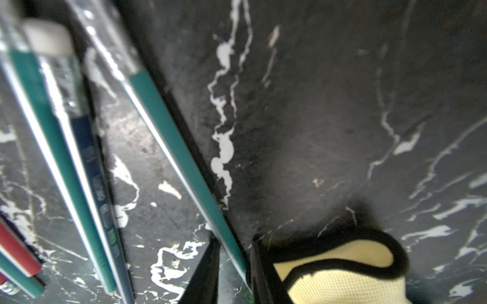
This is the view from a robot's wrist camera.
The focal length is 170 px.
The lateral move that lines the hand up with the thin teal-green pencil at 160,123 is 0.9 inches to the left.
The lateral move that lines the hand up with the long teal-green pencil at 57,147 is 2.2 inches to the left.
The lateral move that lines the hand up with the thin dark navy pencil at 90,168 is 2.0 inches to the left.
